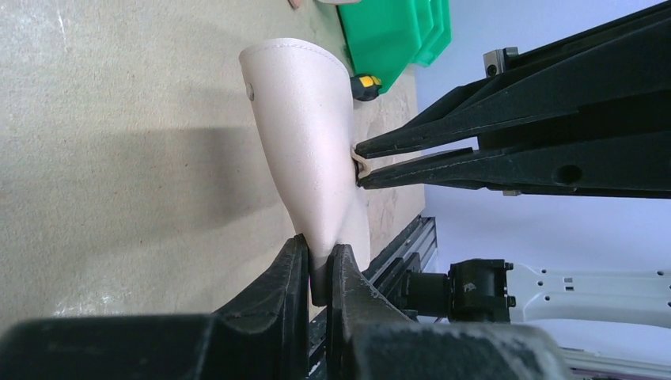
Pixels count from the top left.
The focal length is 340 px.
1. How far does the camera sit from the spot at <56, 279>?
12.5 cm.
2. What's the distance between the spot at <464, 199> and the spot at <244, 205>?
62.4 cm.
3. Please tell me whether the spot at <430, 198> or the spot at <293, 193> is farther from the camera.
The spot at <430, 198>.
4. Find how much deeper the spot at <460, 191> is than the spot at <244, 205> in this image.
52.7 cm.
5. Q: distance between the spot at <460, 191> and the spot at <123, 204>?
69.8 cm.
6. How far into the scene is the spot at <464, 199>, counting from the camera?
74.7 cm.
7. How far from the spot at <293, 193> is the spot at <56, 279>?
9.4 cm.
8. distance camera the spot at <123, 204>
14.9 cm.
